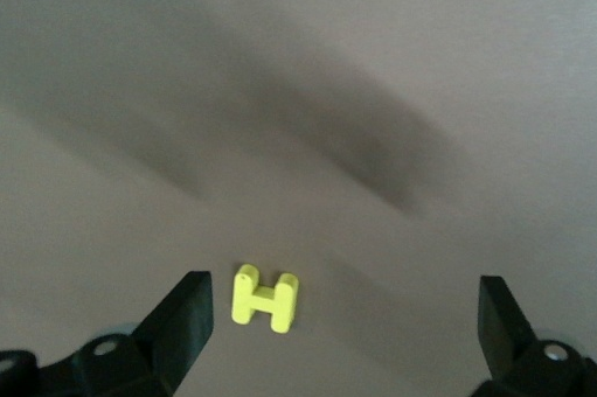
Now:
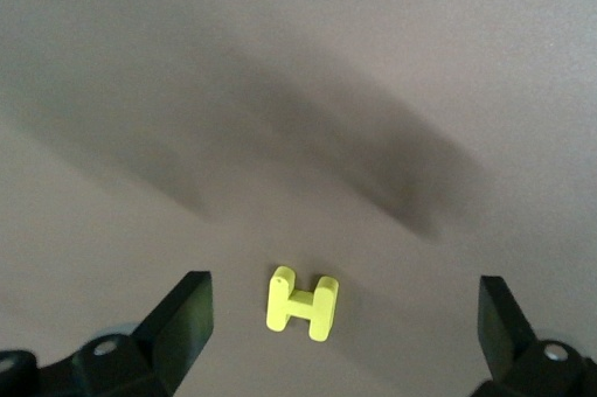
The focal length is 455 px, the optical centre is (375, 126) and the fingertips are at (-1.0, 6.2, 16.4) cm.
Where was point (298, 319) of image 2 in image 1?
[262, 313]
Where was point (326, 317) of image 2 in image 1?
[287, 310]
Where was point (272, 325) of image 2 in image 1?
[238, 318]
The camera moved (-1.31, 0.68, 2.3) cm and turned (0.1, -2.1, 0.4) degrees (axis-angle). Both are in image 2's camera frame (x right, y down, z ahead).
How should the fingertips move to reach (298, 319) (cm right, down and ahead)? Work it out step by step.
Same point in image 1: (262, 313)
Lens distortion: small
Corrected for the turn = (262, 313) rotated by (-0.1, 2.1, -0.4) degrees = (281, 313)
Disparity in x = 281 − 298 = -17 px
Pixels from centre = 281 − 375 = -94 px
Depth = (focal length × move right − pixels from centre × move ahead) ÷ disparity = (455 × (-1.31) − (-94) × 2.3) ÷ (-17) = (-596.05 − (-216.2)) ÷ (-17) = -379.85 ÷ (-17) = 22.3 cm
Right of the camera = (x − centre x) × depth ÷ focal length = (298 − 375) × 22.3 ÷ 455 = -3.8 cm
Down from the camera = (y − centre y) × depth ÷ focal length = (319 − 126) × 22.3 ÷ 455 = 9.5 cm
Offset = (right, down, depth) − fingertips = (-3.8, 9.5, 22.3) − (-1.0, 6.2, 16.4) = (-2.8, 3.3, 5.9) cm
Between the fingers? no
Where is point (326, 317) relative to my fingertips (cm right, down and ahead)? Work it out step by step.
Same point in image 1: (287, 310)
Lens distortion: small
Corrected for the turn = (287, 310) rotated by (-0.1, 2.1, -0.4) degrees = (305, 310)
Disparity in x = 305 − 326 = -21 px
Pixels from centre = 305 − 375 = -70 px
Depth = (focal length × move right − pixels from centre × move ahead) ÷ disparity = (455 × (-1.31) − (-70) × 2.3) ÷ (-21) = (-596.05 − (-161)) ÷ (-21) = -435.05 ÷ (-21) = 20.7 cm
Right of the camera = (x − centre x) × depth ÷ focal length = (326 − 375) × 20.7 ÷ 455 = -2.2 cm
Down from the camera = (y − centre y) × depth ÷ focal length = (317 − 126) × 20.7 ÷ 455 = 8.7 cm
Offset = (right, down, depth) − fingertips = (-2.2, 8.7, 20.7) − (-1.0, 6.2, 16.4) = (-1.2, 2.5, 4.3) cm
Between the fingers? no
